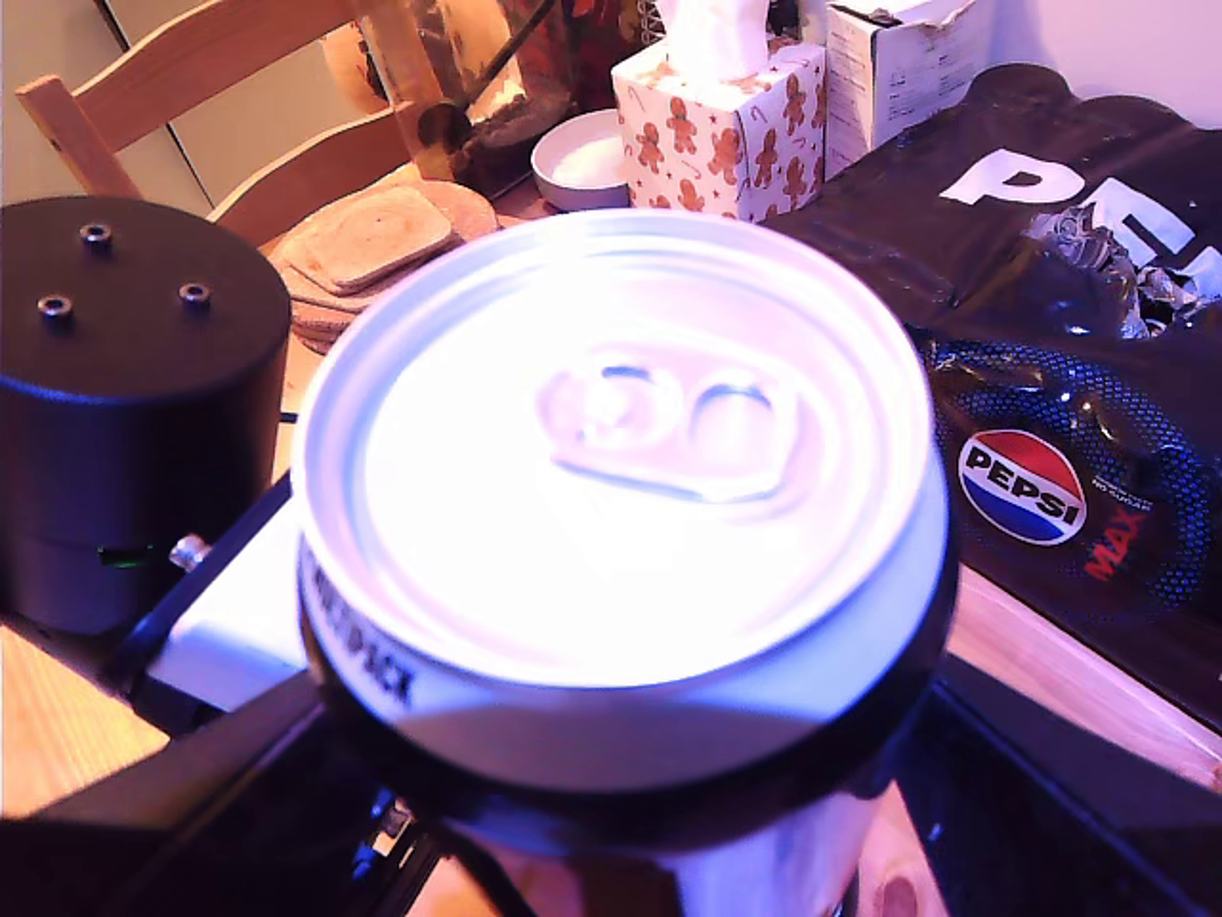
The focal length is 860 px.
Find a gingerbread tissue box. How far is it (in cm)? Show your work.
Position in the image: (728, 148)
Edges: (622, 127), (824, 130)
Size in pixels = √((824 − 622)² + (130 − 127)²) = 202 px
True size ≈ 14.4 cm
Distance from the camera = focal length × true size ÷ size in pixels = 860 × 14.4 ÷ 202 = 61.3 cm
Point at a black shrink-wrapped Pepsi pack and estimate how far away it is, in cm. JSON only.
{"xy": [1037, 228], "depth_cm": 42.0}
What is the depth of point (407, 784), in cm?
7.8
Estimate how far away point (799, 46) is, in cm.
59.2
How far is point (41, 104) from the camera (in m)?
0.647
